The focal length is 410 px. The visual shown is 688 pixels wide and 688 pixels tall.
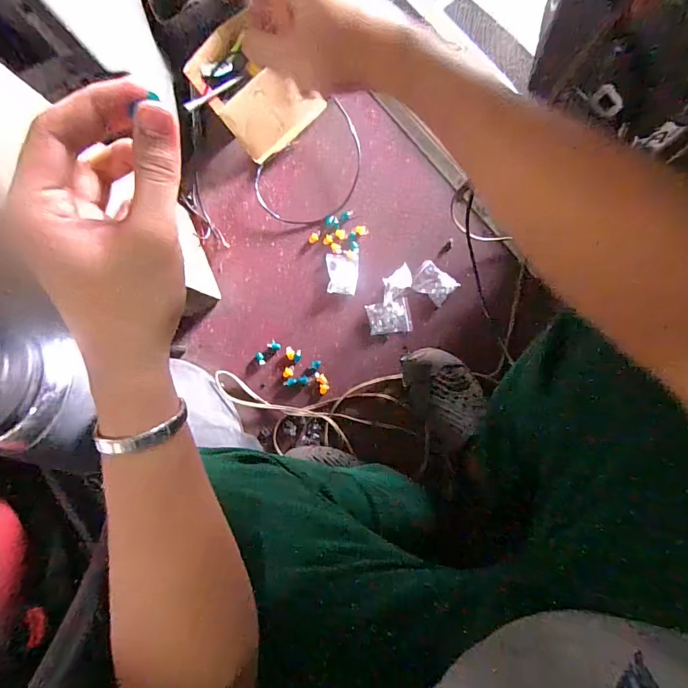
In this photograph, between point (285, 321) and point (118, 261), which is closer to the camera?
point (118, 261)

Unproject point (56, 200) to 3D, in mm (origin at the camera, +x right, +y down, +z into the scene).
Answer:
(-138, -69, 199)

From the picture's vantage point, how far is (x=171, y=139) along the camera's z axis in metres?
0.202

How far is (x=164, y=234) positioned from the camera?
0.210 metres

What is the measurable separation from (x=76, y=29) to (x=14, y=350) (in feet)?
1.330

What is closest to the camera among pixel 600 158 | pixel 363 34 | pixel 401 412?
pixel 363 34

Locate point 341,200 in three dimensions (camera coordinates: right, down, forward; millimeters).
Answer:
(-4, -266, 762)

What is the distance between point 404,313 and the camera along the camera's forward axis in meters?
0.735

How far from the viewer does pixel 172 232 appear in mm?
214

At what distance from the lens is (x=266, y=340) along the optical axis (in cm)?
77.2

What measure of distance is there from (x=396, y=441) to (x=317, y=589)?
39.2 centimetres

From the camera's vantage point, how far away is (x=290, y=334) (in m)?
0.768

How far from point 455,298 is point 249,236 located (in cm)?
40.1

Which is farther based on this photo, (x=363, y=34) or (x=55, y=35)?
(x=55, y=35)

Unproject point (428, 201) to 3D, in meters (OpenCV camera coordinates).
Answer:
(0.146, -0.247, 0.714)

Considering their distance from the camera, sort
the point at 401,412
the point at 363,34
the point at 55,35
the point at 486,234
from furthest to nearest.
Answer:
the point at 401,412, the point at 486,234, the point at 55,35, the point at 363,34

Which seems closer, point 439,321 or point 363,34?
point 363,34

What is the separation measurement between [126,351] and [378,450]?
571mm

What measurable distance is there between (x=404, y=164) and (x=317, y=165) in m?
0.165

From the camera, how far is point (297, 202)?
778 mm

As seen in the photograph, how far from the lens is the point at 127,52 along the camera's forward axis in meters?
0.634

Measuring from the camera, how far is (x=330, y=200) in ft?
2.513

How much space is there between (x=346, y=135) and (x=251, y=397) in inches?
20.27
